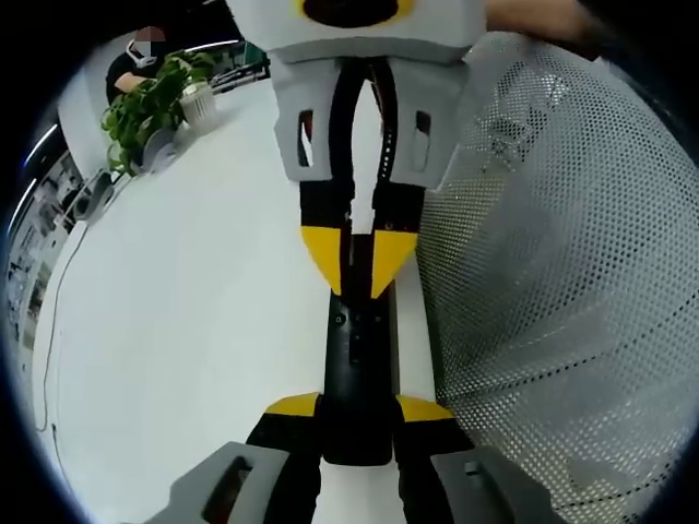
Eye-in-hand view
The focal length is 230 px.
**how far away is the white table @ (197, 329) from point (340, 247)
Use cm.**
Somewhere around 13.5 centimeters.

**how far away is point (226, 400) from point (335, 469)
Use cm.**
Somewhere around 8.5 centimeters.

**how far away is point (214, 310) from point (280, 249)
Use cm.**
Somewhere around 7.5 centimeters.

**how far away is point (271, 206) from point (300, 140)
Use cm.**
Somewhere around 13.9 centimeters.

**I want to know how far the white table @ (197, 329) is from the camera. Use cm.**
Close to 14.7 centimeters.

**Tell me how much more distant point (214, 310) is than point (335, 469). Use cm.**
Looks like 5.3 centimeters.

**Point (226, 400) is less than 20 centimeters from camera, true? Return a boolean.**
true

